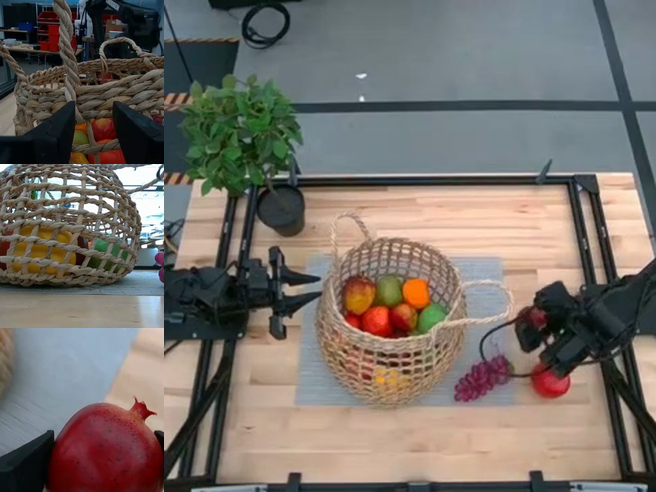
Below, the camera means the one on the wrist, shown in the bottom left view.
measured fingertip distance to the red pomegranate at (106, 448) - 0.033 m
